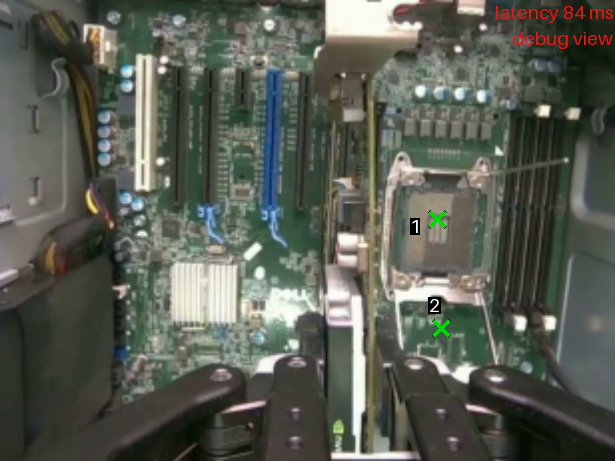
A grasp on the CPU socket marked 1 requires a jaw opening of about 76 millimetres.
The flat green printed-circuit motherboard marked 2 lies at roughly 322 millimetres from the camera.
